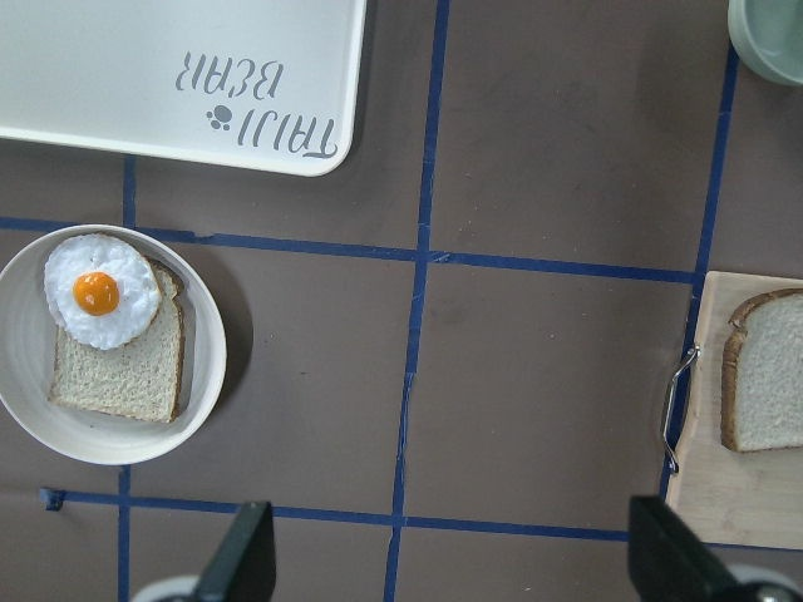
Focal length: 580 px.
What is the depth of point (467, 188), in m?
0.482
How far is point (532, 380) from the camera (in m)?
0.508
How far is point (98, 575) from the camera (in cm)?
53.4
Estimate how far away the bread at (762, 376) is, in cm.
49.7
